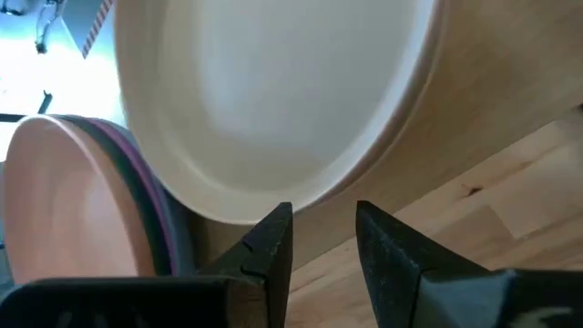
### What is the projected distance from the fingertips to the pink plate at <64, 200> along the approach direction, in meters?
0.116 meters

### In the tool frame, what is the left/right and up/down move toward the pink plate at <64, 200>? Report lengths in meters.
0.202 meters to the left and 0.056 meters down

